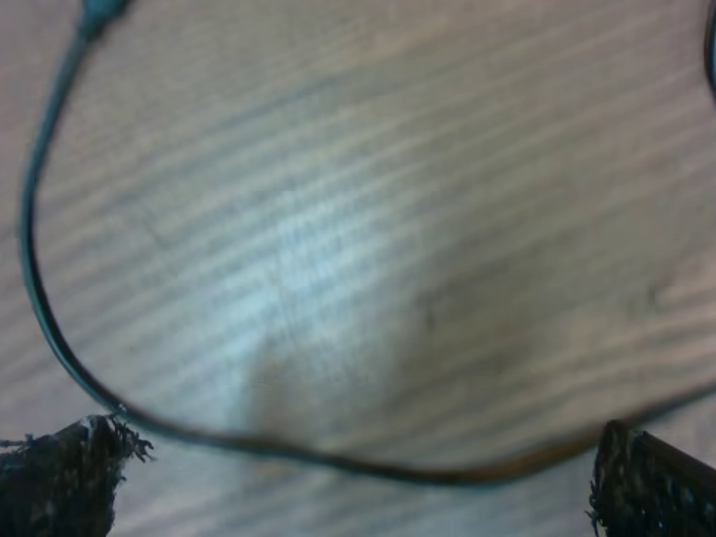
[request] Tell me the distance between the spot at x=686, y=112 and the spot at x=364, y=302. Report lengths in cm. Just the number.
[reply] 14.0
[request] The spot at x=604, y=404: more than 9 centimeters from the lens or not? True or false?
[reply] true
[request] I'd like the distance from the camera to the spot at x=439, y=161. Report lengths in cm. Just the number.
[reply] 17.8
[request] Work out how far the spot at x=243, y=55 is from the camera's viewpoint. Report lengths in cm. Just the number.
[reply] 18.3
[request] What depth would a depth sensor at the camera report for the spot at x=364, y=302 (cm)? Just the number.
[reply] 17.5
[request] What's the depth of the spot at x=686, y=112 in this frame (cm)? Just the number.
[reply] 17.8
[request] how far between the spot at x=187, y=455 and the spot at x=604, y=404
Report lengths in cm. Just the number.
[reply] 15.0
